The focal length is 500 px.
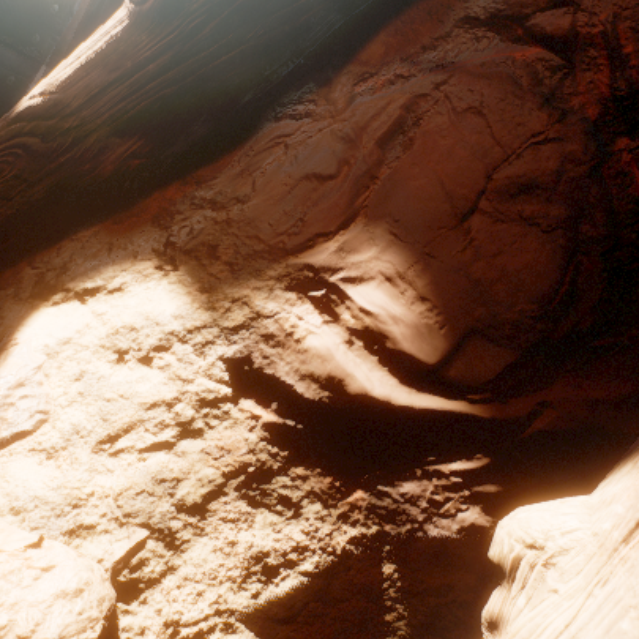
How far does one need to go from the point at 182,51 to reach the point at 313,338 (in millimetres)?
861

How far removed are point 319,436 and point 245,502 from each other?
0.70 feet

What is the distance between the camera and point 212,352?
3.88 ft

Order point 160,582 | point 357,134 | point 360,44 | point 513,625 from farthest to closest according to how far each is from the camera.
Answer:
point 360,44
point 357,134
point 160,582
point 513,625

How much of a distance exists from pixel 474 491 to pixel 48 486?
0.91 meters

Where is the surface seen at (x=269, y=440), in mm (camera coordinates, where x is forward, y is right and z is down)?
(1158, -116, 264)

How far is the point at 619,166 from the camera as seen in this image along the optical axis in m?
1.12

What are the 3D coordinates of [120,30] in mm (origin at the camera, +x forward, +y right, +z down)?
(1304, -557, -809)

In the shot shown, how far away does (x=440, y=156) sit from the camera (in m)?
1.21

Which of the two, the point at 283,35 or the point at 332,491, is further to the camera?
the point at 283,35

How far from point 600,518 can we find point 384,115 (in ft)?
3.21

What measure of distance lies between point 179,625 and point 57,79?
4.63 feet

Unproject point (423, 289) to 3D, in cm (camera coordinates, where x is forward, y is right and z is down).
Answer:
(119, 24, -8)

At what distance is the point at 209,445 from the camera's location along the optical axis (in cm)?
114

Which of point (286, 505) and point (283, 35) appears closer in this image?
point (286, 505)

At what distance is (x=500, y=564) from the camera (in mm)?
1022

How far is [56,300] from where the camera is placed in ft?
4.61

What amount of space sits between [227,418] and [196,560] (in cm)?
29

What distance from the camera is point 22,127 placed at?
4.61 feet

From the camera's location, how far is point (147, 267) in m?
1.33

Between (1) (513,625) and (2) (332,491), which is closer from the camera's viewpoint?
(1) (513,625)

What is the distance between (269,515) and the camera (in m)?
1.14

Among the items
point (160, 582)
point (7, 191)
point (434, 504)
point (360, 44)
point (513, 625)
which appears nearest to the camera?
point (513, 625)
